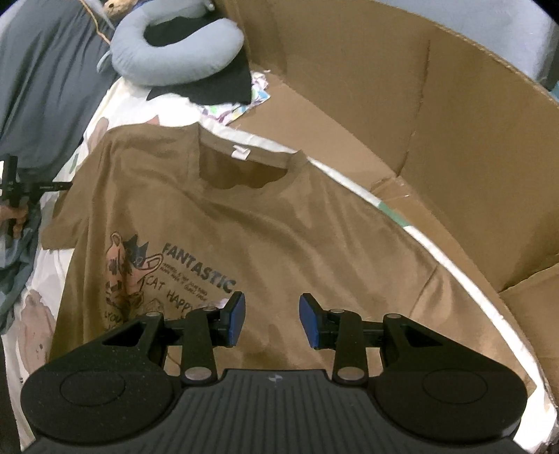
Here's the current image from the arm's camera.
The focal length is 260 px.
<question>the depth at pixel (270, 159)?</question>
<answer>351 mm</answer>
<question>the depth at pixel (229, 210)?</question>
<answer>327 mm</answer>
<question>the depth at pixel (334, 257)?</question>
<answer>281 mm</answer>
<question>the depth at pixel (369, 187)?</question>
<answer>347 mm</answer>
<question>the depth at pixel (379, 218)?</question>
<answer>285 mm</answer>
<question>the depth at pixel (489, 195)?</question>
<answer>202 mm</answer>
